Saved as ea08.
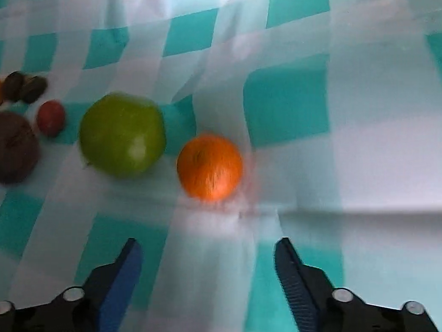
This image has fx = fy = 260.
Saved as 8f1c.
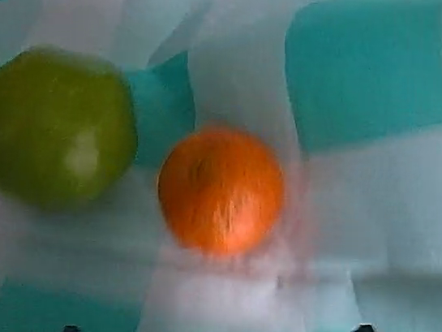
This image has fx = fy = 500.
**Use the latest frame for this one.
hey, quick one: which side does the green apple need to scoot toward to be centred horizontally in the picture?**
right

